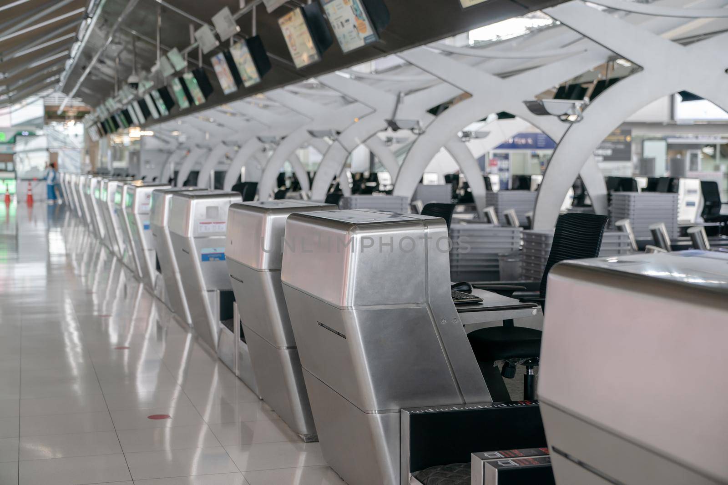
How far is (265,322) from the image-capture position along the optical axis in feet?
13.6

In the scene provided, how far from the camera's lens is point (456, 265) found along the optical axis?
355 inches

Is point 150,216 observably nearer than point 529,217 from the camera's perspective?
Yes

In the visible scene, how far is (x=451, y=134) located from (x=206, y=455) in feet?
26.5

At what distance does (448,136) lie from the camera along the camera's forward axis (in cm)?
1124

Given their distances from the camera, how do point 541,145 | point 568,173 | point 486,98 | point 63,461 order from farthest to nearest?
point 541,145, point 486,98, point 568,173, point 63,461

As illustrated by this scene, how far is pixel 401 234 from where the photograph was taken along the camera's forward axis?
118 inches

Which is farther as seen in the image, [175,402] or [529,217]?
[529,217]

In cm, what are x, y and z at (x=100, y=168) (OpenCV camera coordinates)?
(-1430, -402, 4138)

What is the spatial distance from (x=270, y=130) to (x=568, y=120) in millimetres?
13242

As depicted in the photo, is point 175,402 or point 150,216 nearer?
point 175,402

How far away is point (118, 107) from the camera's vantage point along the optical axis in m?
23.0

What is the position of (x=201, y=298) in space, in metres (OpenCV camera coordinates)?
(-1.30, 0.45, 6.11)

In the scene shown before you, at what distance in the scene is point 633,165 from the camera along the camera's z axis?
26.9 metres

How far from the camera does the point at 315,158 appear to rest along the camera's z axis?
115 ft

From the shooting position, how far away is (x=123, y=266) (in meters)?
11.6

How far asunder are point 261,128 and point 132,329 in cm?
1505

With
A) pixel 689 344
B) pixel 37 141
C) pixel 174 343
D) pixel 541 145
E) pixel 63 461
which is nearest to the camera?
pixel 689 344

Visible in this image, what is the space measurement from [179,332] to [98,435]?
2.82 m

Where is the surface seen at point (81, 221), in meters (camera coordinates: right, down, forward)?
(-7.42, -0.55, 20.05)

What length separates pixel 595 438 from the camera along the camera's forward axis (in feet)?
5.74

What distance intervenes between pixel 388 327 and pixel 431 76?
38.7 ft

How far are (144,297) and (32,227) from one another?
1108cm
